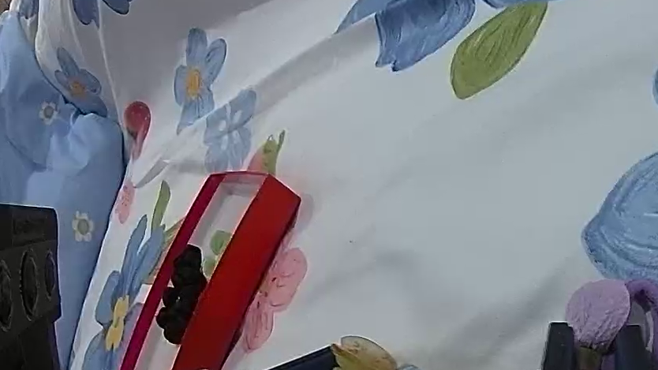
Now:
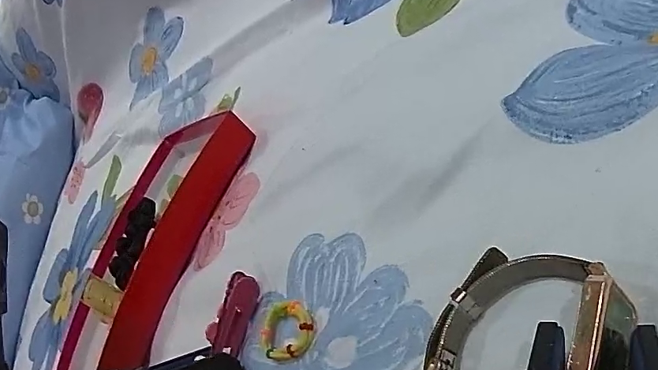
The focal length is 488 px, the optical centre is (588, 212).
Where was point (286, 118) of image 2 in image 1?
[333, 187]
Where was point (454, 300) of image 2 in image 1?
out of view
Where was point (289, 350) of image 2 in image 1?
out of view
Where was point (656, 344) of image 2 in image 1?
on the gripper
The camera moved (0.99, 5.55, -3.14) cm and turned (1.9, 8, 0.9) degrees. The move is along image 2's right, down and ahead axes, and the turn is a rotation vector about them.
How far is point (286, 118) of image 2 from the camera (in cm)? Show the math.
Match in image 1: (333, 187)
Lens distortion: too large to triangulate
Estimated depth ≈ 26.6 cm
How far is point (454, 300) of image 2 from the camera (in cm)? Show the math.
Match in image 1: out of view, so can't triangulate
Estimated depth ≈ 14.8 cm
